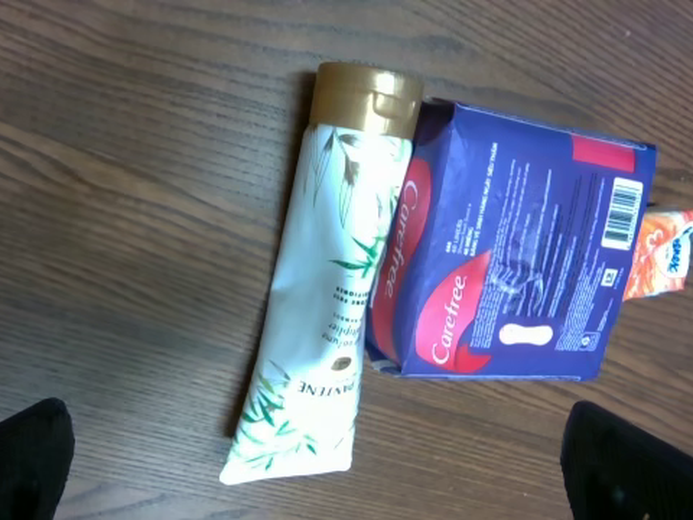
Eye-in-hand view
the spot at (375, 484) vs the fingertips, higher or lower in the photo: lower
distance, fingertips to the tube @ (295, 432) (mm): 144
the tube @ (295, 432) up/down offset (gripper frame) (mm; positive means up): -105
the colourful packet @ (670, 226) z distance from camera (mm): 261
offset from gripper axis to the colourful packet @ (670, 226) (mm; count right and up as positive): [+202, -25]
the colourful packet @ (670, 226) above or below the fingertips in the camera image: above
